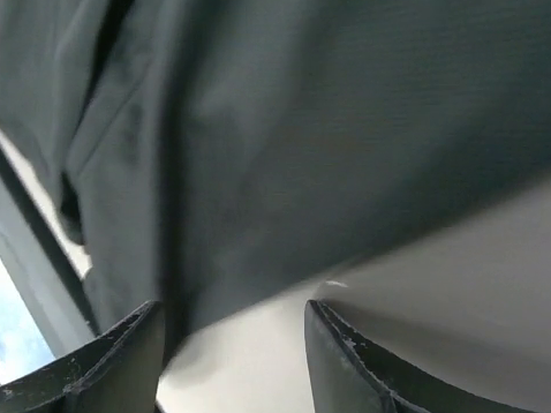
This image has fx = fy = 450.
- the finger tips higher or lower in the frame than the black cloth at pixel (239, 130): Lower.
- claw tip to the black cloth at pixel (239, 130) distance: 0.057 m.
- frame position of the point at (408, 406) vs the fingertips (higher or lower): Lower.
